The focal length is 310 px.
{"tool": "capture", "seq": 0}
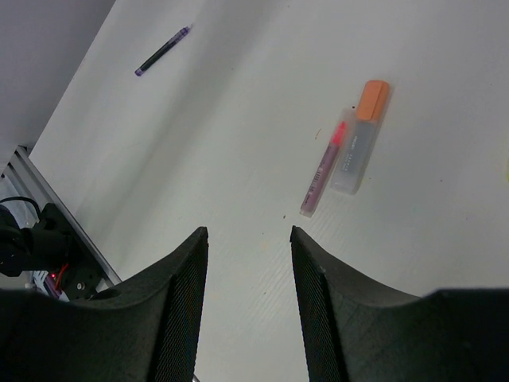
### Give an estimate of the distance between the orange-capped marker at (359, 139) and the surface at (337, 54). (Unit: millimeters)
About 112 mm

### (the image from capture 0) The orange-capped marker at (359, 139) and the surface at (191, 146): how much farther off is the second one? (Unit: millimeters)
About 118 mm

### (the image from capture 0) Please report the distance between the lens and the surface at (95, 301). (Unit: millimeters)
About 65 mm

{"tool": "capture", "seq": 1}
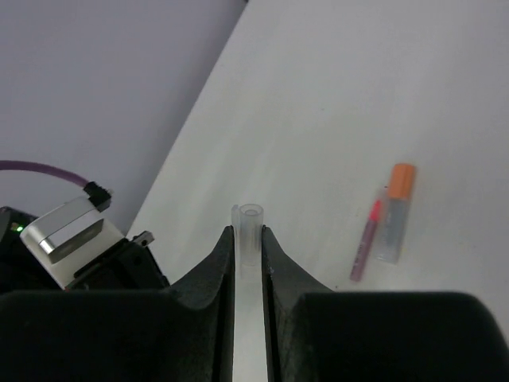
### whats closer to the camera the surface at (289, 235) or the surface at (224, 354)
The surface at (224, 354)

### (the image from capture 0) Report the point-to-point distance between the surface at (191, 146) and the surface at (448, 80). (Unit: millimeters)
About 303 mm

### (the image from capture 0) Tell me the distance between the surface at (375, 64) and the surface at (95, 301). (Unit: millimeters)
About 344 mm

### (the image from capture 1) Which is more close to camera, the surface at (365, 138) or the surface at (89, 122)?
The surface at (365, 138)

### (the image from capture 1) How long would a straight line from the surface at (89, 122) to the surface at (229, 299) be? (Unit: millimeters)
About 724 mm

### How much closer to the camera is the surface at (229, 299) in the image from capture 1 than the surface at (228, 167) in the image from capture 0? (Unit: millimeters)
298 mm

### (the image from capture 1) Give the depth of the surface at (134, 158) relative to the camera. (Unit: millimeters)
About 778 mm

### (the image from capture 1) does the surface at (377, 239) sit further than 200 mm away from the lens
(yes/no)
Yes

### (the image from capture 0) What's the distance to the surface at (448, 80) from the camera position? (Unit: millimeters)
About 289 mm

